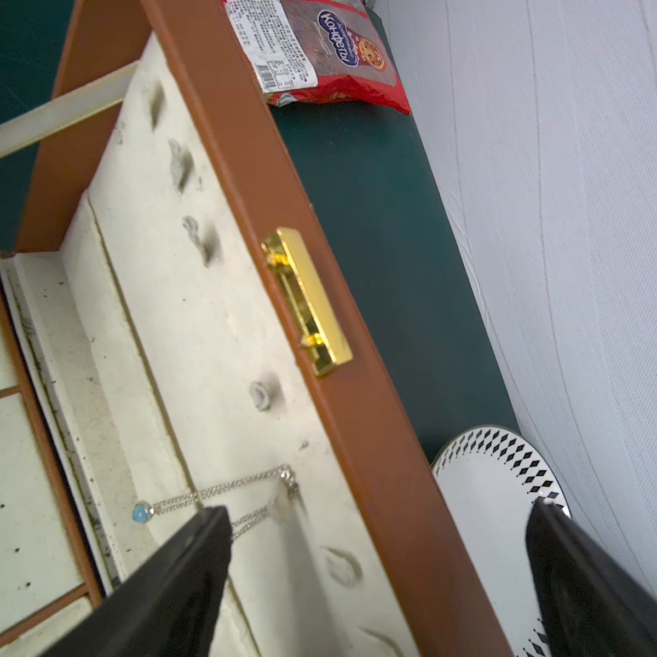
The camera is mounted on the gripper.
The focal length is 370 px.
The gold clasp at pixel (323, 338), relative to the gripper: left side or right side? left
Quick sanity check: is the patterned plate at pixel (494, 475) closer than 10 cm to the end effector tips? no
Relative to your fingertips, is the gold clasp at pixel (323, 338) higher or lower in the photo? higher
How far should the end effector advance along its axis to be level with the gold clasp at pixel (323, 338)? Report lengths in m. 0.014 m
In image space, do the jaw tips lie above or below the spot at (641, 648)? above
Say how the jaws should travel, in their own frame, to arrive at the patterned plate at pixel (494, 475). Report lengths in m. 0.127 m to the right, then 0.230 m down, then 0.224 m forward
